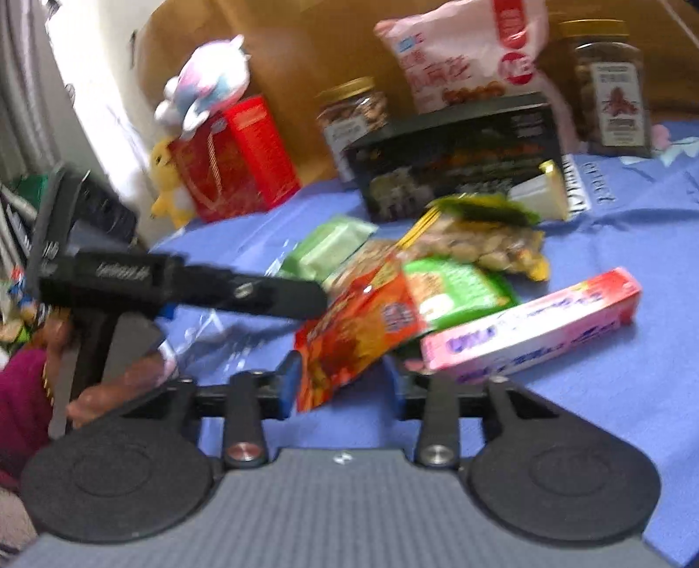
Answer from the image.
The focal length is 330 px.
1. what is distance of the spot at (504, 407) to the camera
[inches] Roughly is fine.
Looks like 3 in.
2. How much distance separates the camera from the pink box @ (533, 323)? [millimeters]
I'd say 126 mm.
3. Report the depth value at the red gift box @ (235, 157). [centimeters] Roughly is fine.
48 cm from the camera.
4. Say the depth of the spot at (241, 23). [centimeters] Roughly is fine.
The spot at (241, 23) sits about 43 cm away.
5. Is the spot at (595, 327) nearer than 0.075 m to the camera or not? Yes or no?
No
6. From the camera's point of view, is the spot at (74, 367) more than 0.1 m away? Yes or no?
Yes
